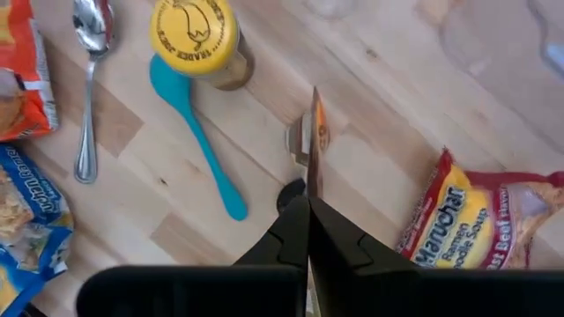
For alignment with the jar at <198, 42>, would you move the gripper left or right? It's left for the jar at <198, 42>.
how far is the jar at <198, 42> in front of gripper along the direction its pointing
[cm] Something like 7.6 centimeters.
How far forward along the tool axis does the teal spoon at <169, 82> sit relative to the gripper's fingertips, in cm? About 16.8 centimeters.
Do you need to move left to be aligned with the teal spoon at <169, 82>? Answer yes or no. yes
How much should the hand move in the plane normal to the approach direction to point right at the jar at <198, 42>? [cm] The gripper should go 5.7 centimeters to the left and 6.1 centimeters up.
